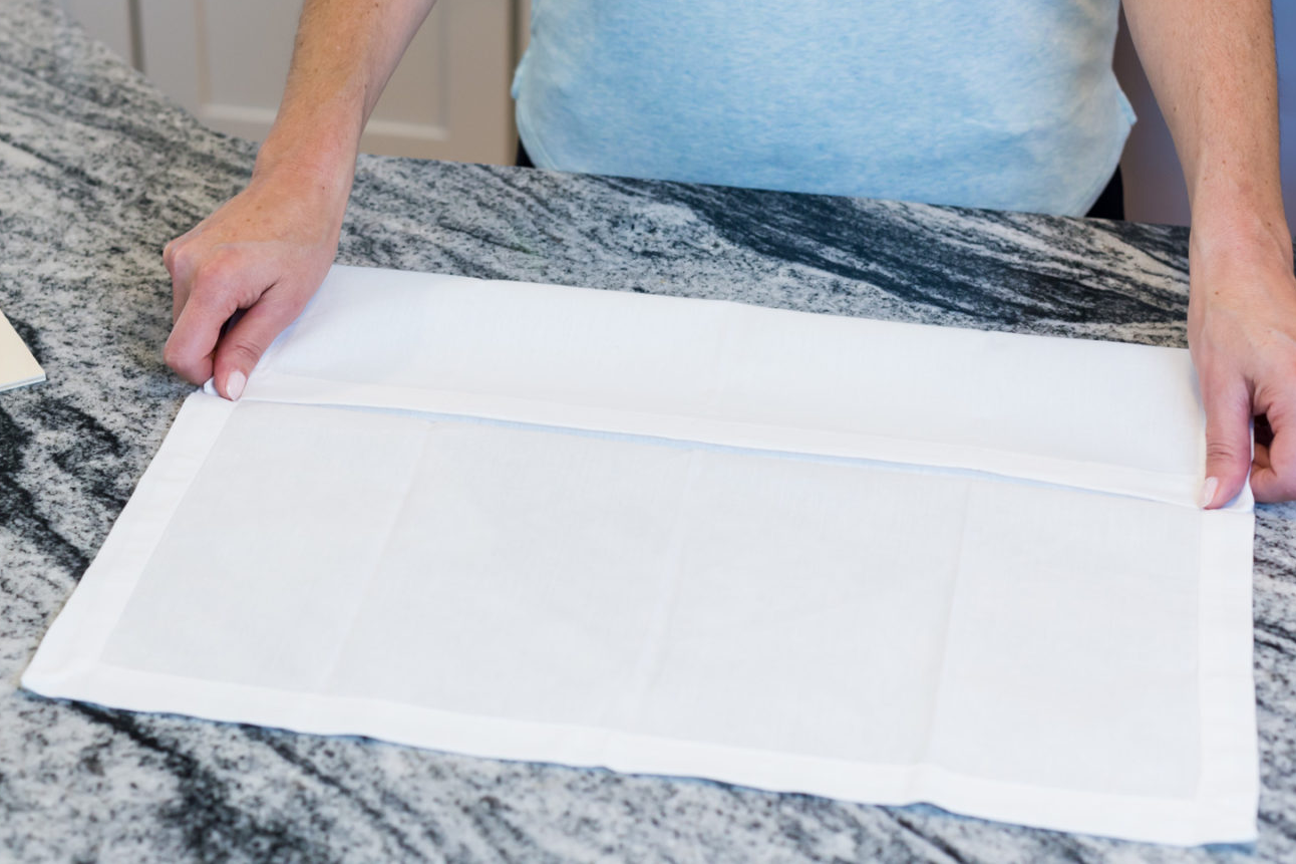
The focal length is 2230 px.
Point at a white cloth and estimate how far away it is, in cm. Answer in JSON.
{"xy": [698, 556], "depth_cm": 91.4}
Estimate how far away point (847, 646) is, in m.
0.876
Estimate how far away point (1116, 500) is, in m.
0.949
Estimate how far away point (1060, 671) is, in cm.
87.1
